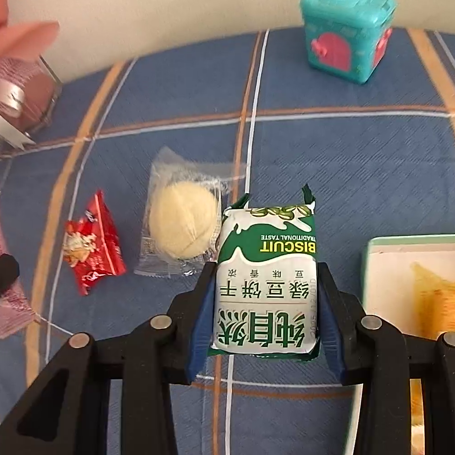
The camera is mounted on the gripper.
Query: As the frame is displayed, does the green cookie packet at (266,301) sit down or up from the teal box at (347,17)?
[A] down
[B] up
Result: A
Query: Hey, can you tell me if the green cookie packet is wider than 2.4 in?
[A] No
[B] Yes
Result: A
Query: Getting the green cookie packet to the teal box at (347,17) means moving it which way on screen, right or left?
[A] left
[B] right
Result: B
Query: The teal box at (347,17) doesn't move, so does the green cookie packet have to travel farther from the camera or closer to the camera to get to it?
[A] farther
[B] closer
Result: A
